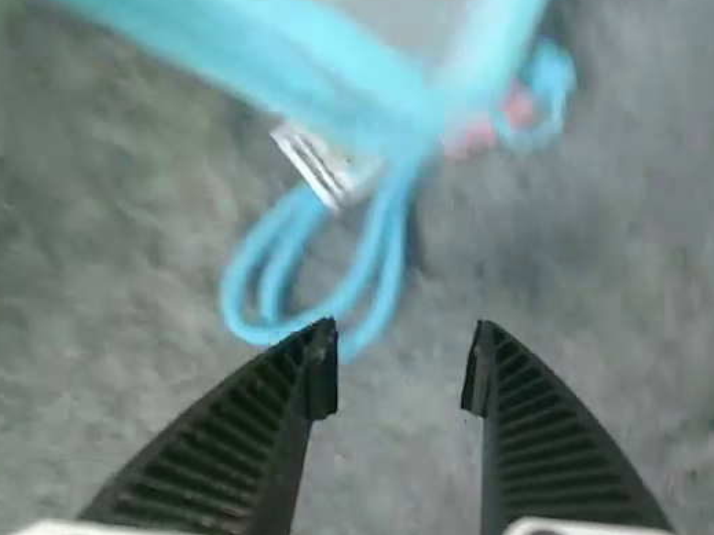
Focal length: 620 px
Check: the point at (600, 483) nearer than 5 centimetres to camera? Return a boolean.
false

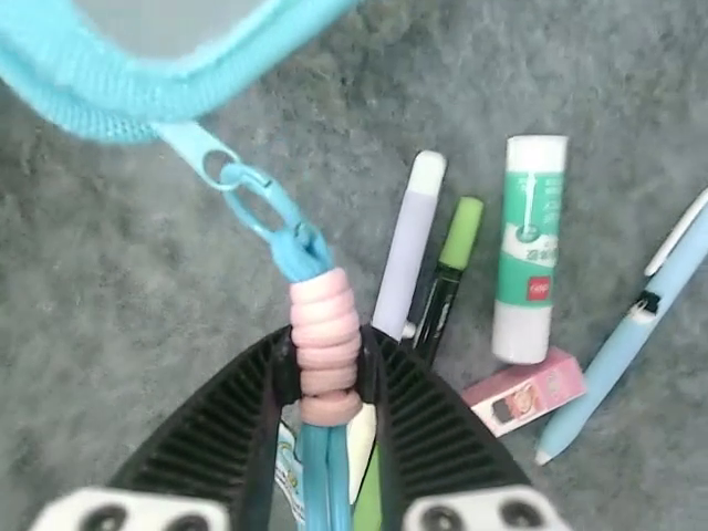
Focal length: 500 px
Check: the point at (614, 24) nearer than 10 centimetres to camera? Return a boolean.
false

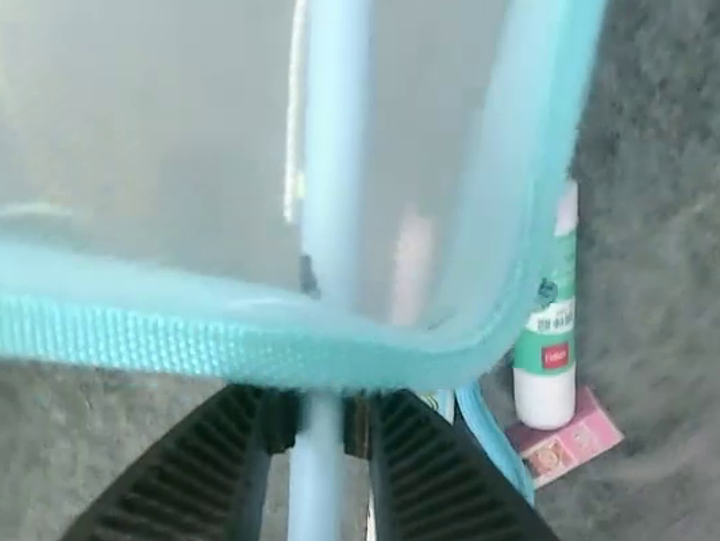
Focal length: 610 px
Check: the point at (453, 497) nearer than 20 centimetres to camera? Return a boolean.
true

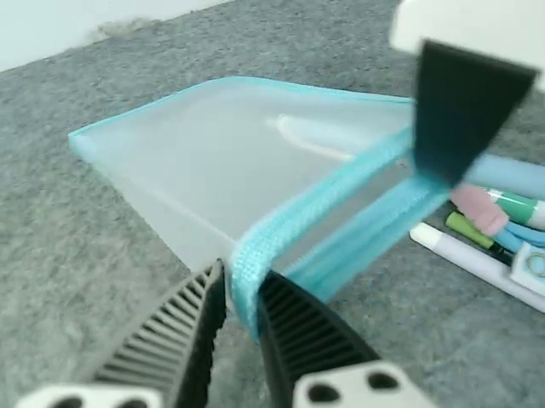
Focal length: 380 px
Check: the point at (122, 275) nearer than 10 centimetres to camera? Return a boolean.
false

